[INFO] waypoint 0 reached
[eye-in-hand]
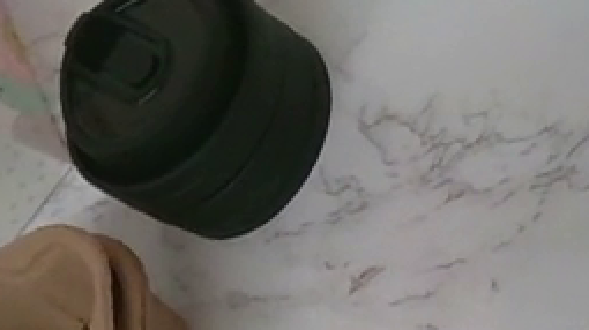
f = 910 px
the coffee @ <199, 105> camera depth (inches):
12.0
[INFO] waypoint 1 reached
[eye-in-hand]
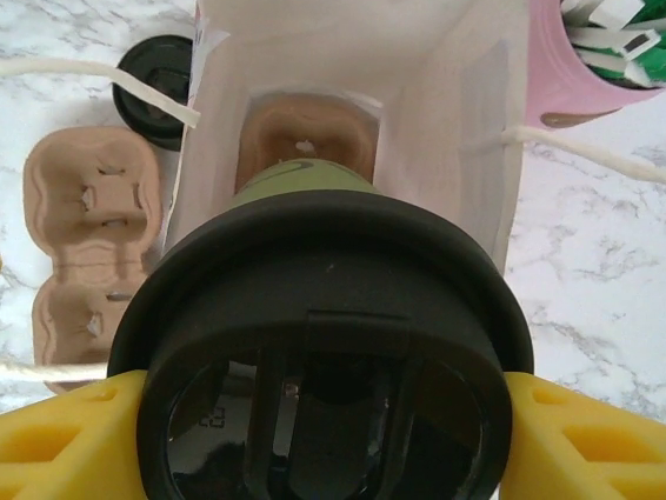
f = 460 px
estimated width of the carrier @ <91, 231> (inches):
3.5
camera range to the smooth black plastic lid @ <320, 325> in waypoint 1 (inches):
2.6
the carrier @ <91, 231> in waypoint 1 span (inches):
7.6
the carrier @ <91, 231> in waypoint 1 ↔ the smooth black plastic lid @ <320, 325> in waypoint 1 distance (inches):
14.4
